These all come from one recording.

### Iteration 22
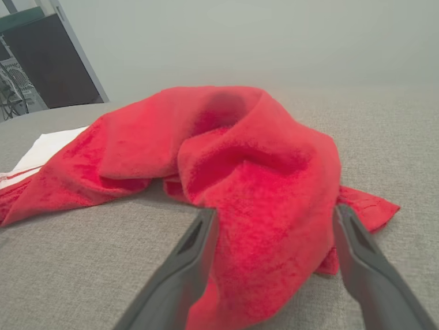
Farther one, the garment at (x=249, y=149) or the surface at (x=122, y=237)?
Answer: That's the surface at (x=122, y=237).

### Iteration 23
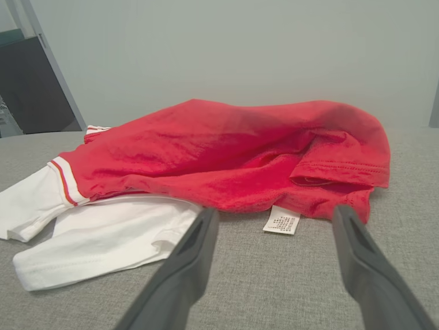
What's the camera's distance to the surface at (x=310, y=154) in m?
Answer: 0.264 m.
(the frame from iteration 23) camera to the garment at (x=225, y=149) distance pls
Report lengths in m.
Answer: Maybe 0.279 m.
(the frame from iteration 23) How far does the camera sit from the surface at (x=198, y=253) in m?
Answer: Roughly 0.085 m.
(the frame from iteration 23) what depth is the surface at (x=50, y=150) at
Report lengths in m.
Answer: Around 0.475 m.
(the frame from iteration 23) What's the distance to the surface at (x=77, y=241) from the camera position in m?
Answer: That's 0.230 m.
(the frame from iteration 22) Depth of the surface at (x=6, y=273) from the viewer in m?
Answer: Its depth is about 0.224 m.
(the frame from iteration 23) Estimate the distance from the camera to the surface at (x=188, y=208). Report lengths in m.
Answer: Around 0.253 m.
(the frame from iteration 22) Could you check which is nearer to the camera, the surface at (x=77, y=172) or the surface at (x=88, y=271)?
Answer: That would be the surface at (x=88, y=271).
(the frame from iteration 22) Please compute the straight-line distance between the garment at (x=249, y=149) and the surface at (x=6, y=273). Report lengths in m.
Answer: They're about 0.210 m apart.
